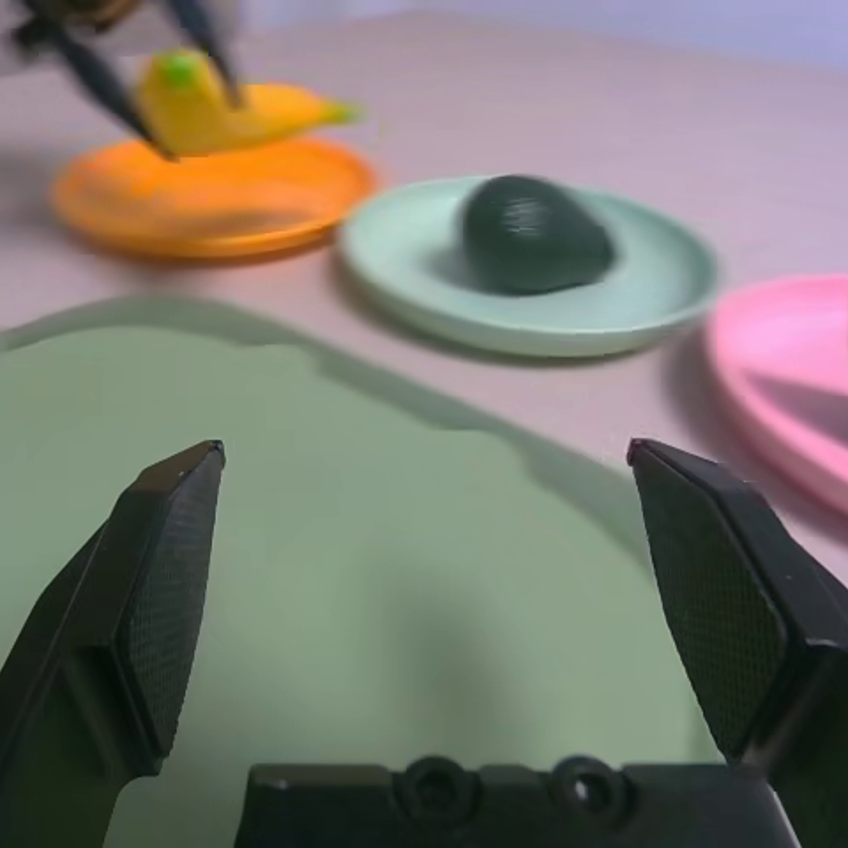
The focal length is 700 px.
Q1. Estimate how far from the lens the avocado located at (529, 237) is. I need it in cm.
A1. 30.9 cm

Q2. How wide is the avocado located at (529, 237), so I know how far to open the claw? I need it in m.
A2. 0.069 m

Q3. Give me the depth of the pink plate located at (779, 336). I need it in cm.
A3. 31.6 cm

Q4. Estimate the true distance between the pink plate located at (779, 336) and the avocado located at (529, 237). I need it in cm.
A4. 12.5 cm

